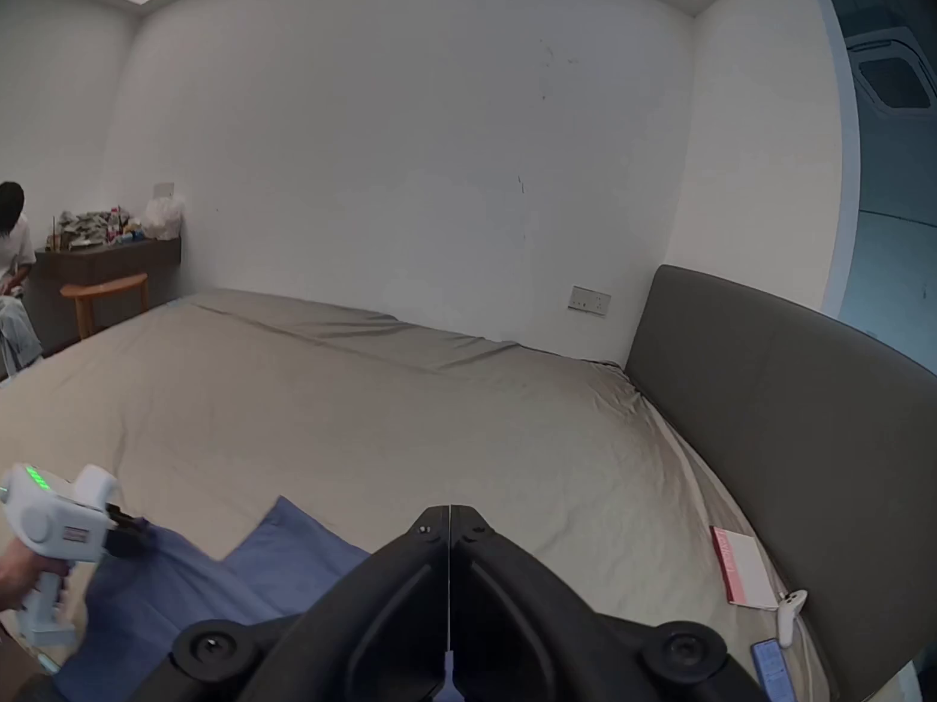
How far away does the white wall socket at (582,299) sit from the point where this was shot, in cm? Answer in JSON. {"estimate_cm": 133.7}
